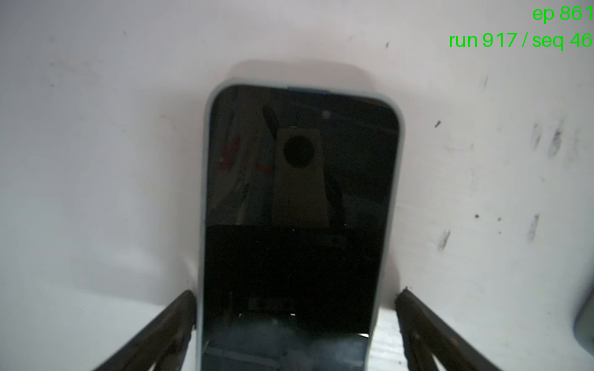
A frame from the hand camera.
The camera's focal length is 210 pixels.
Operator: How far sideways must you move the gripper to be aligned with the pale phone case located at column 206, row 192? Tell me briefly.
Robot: Roughly 0.034 metres to the left for the pale phone case located at column 206, row 192.
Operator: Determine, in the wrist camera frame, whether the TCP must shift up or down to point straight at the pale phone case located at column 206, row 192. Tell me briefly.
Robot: Up, as the camera sees it.
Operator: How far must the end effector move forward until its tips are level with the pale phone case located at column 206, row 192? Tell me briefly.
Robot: Approx. 0.010 metres.
